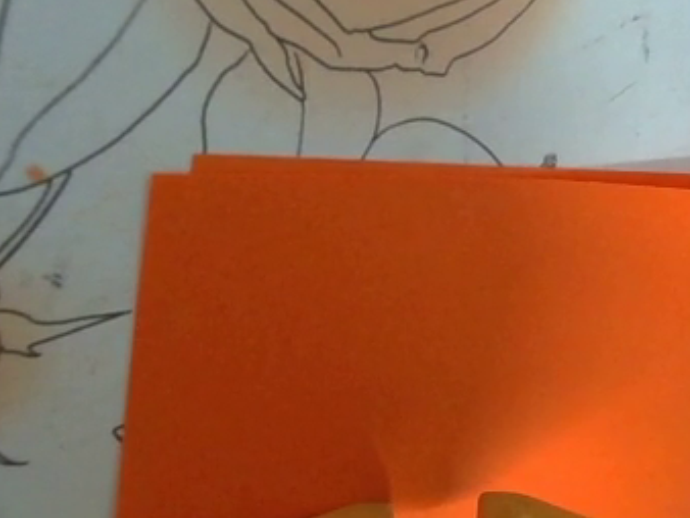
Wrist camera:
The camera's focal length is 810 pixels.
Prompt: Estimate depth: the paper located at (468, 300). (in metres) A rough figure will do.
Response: Its depth is about 0.08 metres.

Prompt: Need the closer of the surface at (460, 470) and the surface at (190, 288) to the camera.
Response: the surface at (190, 288)

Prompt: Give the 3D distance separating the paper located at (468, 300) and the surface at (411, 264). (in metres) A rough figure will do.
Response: Roughly 0.01 metres.

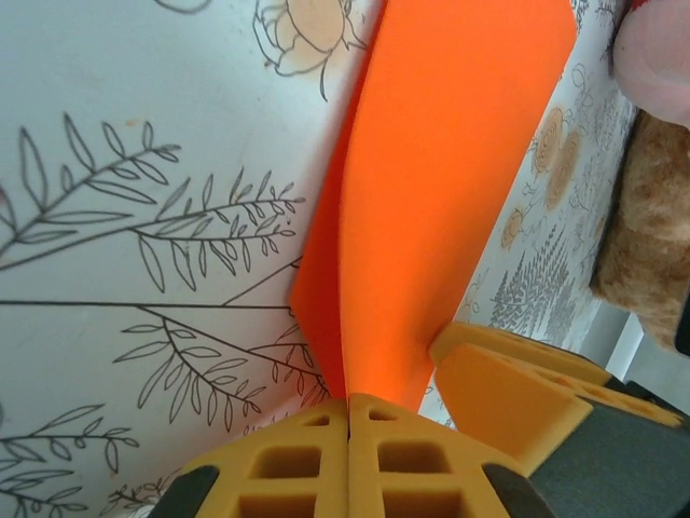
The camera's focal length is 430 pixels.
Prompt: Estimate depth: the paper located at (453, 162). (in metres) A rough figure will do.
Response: Its depth is about 0.12 metres.

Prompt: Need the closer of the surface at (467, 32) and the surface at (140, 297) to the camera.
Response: the surface at (140, 297)

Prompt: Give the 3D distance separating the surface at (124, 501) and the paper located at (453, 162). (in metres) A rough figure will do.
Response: Roughly 0.11 metres.

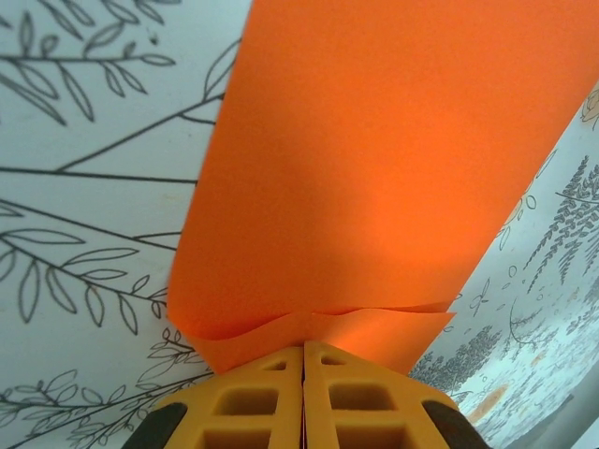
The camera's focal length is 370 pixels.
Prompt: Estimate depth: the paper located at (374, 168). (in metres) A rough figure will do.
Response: Its depth is about 0.07 metres.

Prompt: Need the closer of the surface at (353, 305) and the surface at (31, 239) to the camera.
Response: the surface at (31, 239)

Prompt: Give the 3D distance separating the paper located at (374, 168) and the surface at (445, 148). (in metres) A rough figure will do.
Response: Roughly 0.02 metres.

